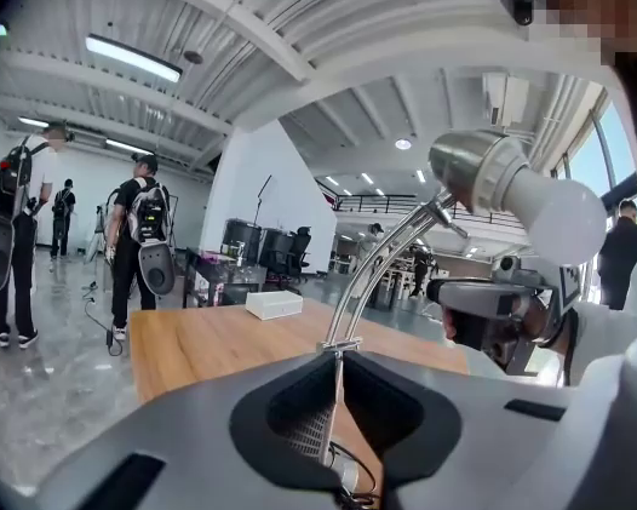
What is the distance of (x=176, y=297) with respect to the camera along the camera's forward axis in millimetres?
2522

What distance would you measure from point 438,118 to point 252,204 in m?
7.10

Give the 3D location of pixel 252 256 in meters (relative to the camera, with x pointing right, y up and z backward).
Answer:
(-1.170, -0.017, -3.186)

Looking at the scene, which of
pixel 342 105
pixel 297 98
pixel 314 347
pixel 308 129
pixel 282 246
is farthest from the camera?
pixel 308 129

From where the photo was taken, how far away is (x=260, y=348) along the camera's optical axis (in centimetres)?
54.1

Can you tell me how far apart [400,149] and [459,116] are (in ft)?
9.47

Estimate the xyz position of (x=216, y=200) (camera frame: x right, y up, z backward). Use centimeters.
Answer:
(-151.5, 80.3, -251.6)

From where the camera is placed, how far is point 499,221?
458.3cm

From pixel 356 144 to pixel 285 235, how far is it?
720.6 centimetres

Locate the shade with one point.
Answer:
(476, 167)

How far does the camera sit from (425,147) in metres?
6.25

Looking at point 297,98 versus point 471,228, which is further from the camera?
point 471,228

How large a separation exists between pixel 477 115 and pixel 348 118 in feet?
16.47

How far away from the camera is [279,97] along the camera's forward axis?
179.1 cm

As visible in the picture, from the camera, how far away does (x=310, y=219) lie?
5.26m

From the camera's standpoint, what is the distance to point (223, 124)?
266.6 cm

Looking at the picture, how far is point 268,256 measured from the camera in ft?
11.88

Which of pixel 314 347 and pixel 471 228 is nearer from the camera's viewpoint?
pixel 314 347
